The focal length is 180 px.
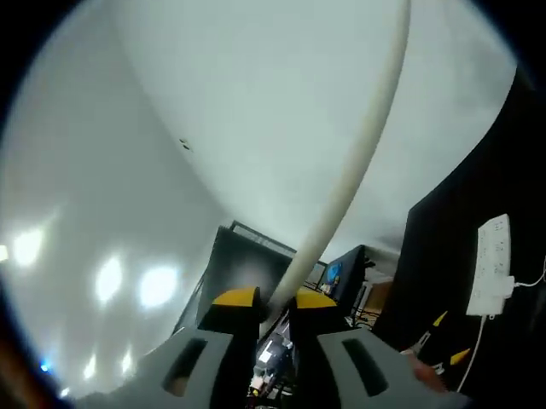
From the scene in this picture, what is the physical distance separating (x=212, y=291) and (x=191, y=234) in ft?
5.163

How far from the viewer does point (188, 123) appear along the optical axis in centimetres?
98.8

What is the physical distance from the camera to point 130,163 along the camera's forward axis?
1014mm

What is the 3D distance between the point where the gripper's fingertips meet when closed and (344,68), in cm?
52.1

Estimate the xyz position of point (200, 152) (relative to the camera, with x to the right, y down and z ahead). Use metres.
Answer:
(-0.588, -0.421, 1.308)

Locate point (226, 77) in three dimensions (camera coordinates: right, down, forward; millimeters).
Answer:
(-191, -518, 571)

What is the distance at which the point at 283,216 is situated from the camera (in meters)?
1.610

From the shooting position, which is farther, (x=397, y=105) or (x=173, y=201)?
(x=173, y=201)

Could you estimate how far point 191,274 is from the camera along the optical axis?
2.372m

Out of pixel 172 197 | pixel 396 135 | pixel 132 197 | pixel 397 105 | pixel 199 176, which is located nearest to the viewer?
pixel 397 105

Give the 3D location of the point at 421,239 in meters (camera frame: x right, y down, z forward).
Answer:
(0.590, 0.138, 0.537)

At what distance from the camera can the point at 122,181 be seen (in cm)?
100.2

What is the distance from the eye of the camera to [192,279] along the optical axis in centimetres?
242.5

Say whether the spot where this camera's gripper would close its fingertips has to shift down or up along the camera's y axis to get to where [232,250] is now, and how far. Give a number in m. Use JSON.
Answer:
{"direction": "down", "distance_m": 0.120}

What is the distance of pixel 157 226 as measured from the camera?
1.517 meters

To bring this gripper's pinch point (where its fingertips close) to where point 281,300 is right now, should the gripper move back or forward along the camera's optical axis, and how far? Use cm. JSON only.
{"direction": "back", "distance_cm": 3.2}

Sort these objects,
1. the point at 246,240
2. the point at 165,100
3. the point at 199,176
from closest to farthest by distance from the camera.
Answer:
the point at 246,240
the point at 165,100
the point at 199,176

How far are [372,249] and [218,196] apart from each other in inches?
67.96

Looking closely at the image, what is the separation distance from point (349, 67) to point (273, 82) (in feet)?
0.883

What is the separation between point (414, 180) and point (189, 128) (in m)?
1.295

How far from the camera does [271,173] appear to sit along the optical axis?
1086 mm

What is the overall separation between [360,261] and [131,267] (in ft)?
6.939

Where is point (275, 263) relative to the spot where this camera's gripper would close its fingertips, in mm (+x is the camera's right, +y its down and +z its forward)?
(-7, 158, 509)

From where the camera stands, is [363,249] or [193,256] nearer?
[363,249]

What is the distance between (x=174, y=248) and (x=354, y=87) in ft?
7.210

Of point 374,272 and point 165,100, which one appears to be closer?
point 165,100

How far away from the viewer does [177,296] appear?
2.141 m
